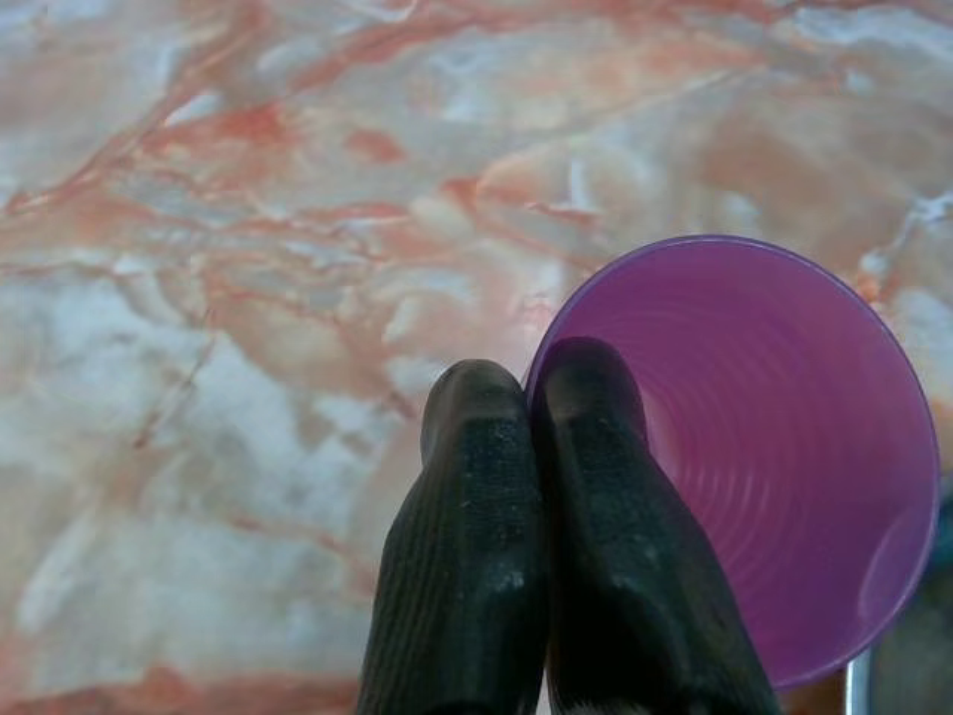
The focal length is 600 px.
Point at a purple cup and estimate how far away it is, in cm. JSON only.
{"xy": [792, 438], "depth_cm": 13.0}
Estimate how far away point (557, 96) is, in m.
0.304
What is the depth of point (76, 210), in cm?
23.7
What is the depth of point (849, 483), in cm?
11.8
